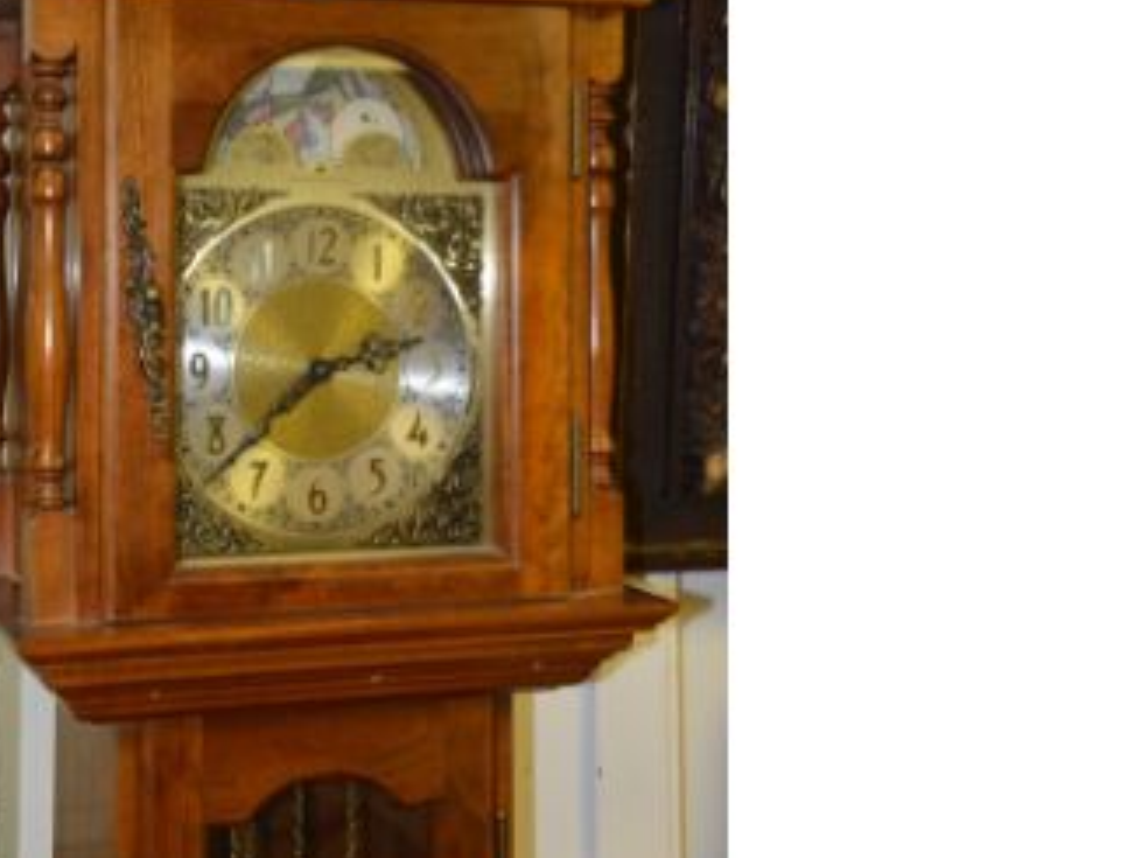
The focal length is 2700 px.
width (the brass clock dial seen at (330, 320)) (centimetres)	23.5
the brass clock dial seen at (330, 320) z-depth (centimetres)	208.5
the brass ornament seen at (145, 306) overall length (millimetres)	196
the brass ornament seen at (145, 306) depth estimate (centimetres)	199.5
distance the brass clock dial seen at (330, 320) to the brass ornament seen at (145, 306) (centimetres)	16.5
